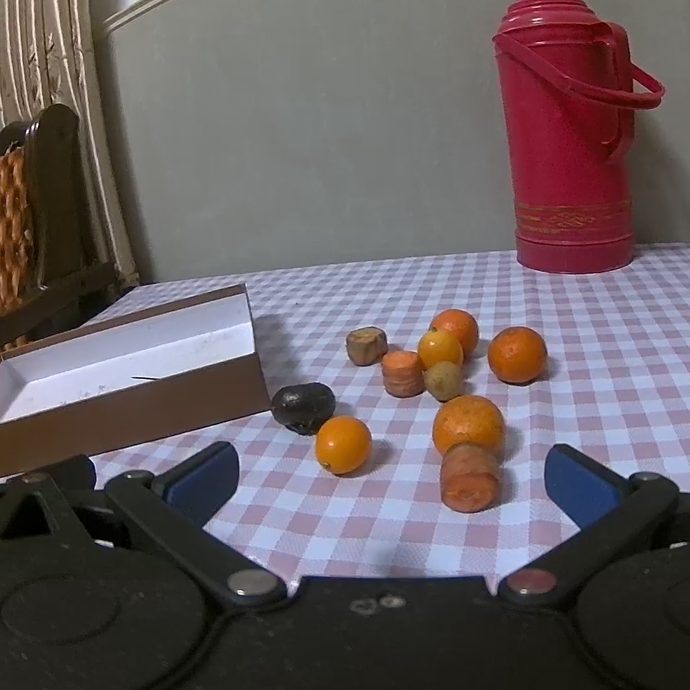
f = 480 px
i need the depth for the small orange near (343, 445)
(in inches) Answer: 9.8 inches
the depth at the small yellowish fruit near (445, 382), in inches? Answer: 11.9 inches
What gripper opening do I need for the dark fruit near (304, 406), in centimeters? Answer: 4.1 centimeters
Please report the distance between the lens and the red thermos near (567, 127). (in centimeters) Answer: 44.8 centimeters
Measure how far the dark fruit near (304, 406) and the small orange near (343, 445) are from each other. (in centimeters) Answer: 5.1 centimeters
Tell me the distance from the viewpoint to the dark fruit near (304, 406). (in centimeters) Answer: 28.8 centimeters
